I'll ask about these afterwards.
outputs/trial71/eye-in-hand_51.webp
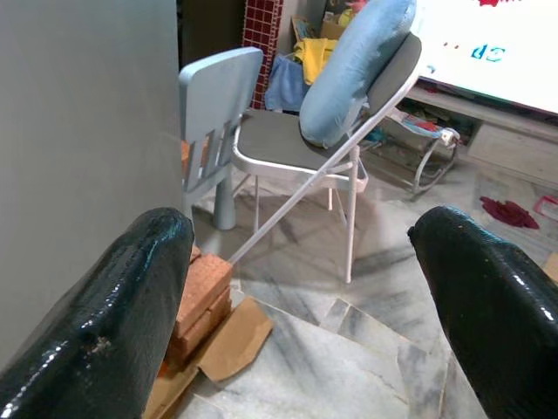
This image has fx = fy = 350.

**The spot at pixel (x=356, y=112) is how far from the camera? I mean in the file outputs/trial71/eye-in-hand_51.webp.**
~935 millimeters

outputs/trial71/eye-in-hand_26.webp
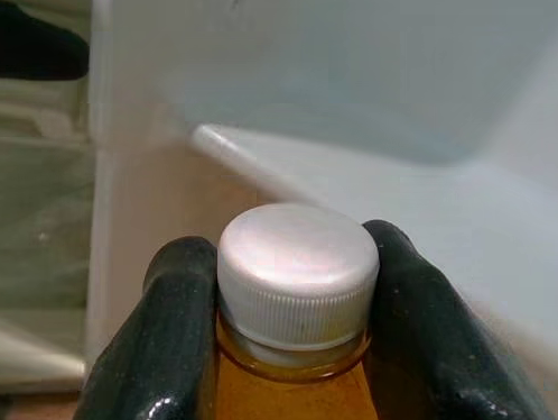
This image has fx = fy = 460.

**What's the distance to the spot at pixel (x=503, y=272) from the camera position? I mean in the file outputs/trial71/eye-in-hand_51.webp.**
~69 millimeters

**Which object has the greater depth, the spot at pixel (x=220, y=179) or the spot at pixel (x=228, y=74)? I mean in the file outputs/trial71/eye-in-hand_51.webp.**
the spot at pixel (x=220, y=179)

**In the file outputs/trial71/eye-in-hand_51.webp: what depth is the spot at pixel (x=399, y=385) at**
~912 millimeters

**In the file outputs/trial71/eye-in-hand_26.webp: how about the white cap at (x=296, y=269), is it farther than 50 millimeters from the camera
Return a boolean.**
true

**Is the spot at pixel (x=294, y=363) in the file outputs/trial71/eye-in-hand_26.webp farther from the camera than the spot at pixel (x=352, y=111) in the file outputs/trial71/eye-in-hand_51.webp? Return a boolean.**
false

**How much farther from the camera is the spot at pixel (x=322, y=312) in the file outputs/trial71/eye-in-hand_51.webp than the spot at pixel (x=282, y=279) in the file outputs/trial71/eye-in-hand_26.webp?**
986 millimeters

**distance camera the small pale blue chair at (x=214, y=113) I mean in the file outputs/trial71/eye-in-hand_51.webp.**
~887 millimeters

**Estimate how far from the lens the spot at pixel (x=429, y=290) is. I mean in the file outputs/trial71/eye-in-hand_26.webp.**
~70 millimeters

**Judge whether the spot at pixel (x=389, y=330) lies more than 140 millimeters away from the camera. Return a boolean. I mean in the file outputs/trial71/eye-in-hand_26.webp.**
false

